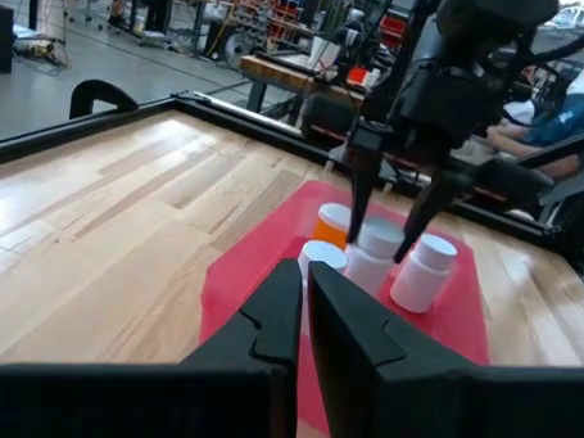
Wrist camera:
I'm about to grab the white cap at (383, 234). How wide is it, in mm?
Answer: 33
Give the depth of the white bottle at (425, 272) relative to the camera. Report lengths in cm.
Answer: 39
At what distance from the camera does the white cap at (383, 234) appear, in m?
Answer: 0.33
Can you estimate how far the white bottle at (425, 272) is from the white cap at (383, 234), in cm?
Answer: 9
